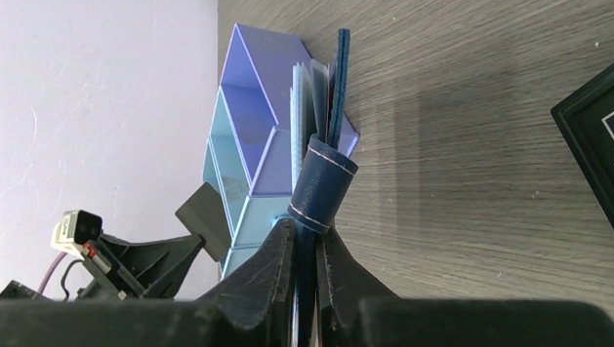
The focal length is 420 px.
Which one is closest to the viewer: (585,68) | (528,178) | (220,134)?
(585,68)

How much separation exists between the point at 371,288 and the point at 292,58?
341mm

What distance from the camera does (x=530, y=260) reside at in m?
0.207

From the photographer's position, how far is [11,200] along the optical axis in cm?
69.8

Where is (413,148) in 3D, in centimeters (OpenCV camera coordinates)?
(7.3, -1.7, 28.9)

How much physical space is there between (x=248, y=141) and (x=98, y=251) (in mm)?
218

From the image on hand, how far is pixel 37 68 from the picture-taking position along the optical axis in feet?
2.341

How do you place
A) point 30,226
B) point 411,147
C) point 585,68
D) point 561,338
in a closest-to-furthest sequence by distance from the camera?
1. point 561,338
2. point 585,68
3. point 411,147
4. point 30,226

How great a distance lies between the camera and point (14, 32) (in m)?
0.700

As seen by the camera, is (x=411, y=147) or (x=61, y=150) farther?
(x=61, y=150)

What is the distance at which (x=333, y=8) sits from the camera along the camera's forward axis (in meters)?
0.391

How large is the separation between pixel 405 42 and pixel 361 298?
10.00 inches

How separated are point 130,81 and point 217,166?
0.402m

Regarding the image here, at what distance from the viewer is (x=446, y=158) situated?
260mm

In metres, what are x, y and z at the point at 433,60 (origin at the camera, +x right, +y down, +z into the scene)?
(0.082, -0.072, 0.272)

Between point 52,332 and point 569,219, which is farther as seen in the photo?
point 569,219

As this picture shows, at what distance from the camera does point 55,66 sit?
724mm

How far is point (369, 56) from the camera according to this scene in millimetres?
338

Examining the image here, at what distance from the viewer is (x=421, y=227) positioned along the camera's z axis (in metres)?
0.280

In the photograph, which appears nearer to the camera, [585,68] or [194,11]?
[585,68]

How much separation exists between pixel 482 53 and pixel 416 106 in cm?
6.0

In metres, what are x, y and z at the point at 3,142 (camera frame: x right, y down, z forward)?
(-0.496, -0.050, 0.694)
